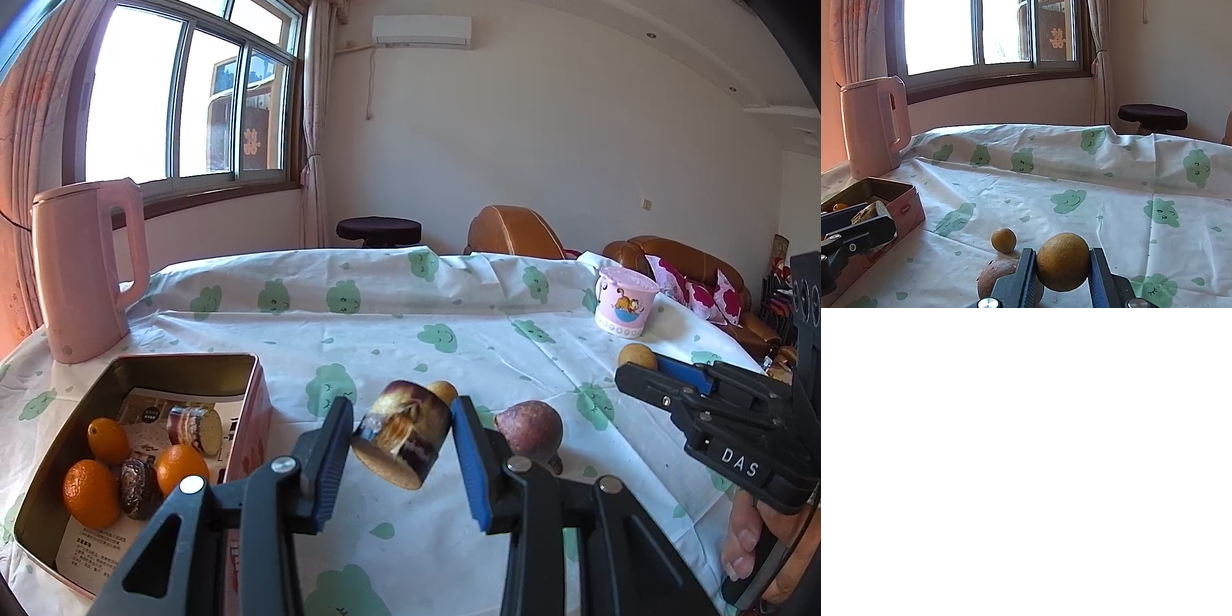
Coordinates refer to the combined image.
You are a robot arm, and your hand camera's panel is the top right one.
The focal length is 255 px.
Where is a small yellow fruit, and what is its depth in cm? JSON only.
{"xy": [1004, 239], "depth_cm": 24.5}
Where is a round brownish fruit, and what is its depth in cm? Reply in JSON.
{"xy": [1063, 262], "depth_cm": 10.7}
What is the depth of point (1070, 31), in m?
2.02
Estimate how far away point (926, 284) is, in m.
0.20
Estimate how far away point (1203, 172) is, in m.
0.34
